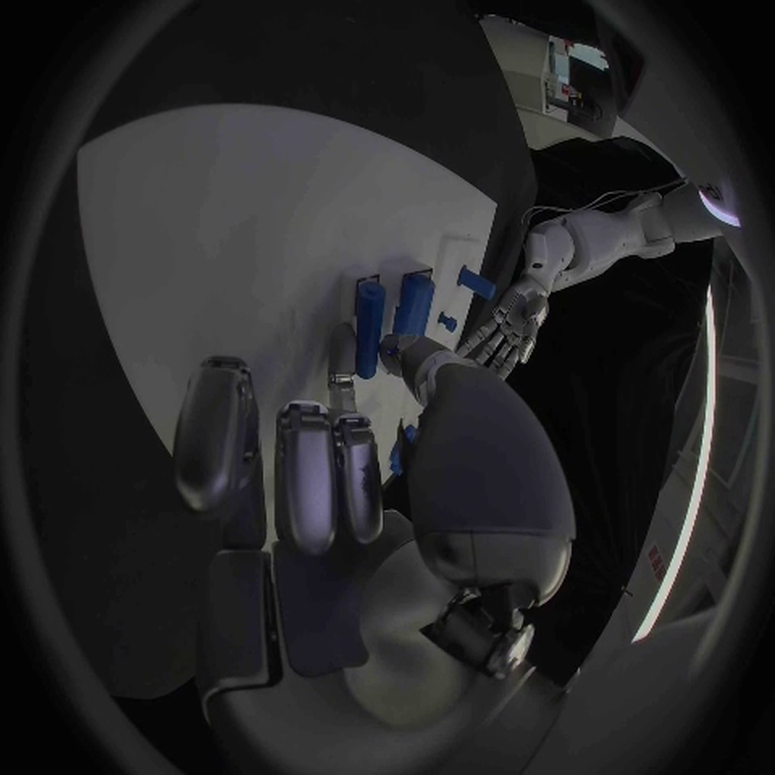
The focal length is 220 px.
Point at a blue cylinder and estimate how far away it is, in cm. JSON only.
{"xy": [412, 314], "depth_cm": 14.5}
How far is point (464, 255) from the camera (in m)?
0.239
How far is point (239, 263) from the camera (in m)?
0.075
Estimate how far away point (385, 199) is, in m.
0.118
